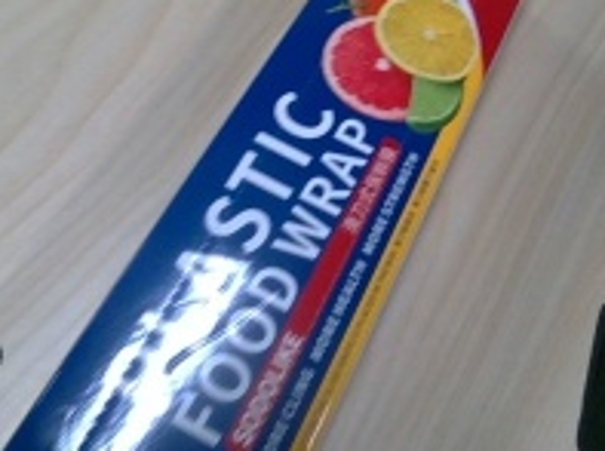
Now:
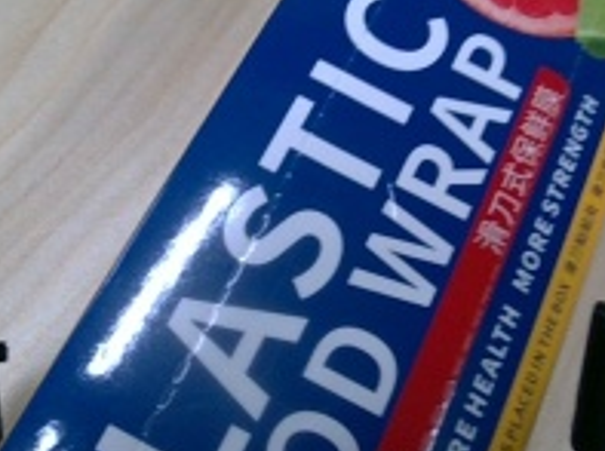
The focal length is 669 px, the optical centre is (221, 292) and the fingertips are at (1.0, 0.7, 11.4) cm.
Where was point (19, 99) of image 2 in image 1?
[77, 157]
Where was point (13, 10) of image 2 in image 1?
[72, 101]
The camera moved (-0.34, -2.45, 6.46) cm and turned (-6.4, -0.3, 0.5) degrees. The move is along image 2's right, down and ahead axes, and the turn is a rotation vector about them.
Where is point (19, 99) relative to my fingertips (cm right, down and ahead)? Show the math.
In image 1: (77, 157)
Lens distortion: small
Corrected for the turn = (77, 157) rotated by (6.4, 0.3, -0.5) degrees = (75, 79)
Shift in x = 75 − 19 = 56 px
Pixels from centre = 75 − 221 = -146 px
Depth = (focal length × move right − pixels from centre × move ahead) ÷ shift = (669 × (-0.34) − (-146) × 6.46) ÷ 56 = (-227.46 − (-943.16)) ÷ 56 = 715.7 ÷ 56 = 12.8 cm
Right of the camera = (x − centre x) × depth ÷ focal length = (19 − 221) × 12.8 ÷ 669 = -3.9 cm
Down from the camera = (y − centre y) × depth ÷ focal length = (99 − 292) × 12.8 ÷ 669 = -3.7 cm
Offset = (right, down, depth) − fingertips = (-3.9, -3.7, 12.8) − (1.0, 0.7, 11.4) = (-4.9, -4.4, 1.4) cm
Would closing now pinch that exact spot? no
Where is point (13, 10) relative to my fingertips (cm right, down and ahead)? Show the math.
In image 1: (72, 101)
Lens distortion: small
Corrected for the turn = (72, 101) rotated by (6.4, 0.3, -0.5) degrees = (68, 19)
Shift in x = 68 − 13 = 55 px
Pixels from centre = 68 − 221 = -153 px
Depth = (focal length × move right − pixels from centre × move ahead) ÷ shift = (669 × (-0.34) − (-153) × 6.46) ÷ 55 = (-227.46 − (-988.38)) ÷ 55 = 760.92 ÷ 55 = 13.8 cm
Right of the camera = (x − centre x) × depth ÷ focal length = (13 − 221) × 13.8 ÷ 669 = -4.3 cm
Down from the camera = (y − centre y) × depth ÷ focal length = (10 − 292) × 13.8 ÷ 669 = -5.8 cm
Offset = (right, down, depth) − fingertips = (-4.3, -5.8, 13.8) − (1.0, 0.7, 11.4) = (-5.3, -6.5, 2.4) cm
Would closing now pinch that exact spot? no
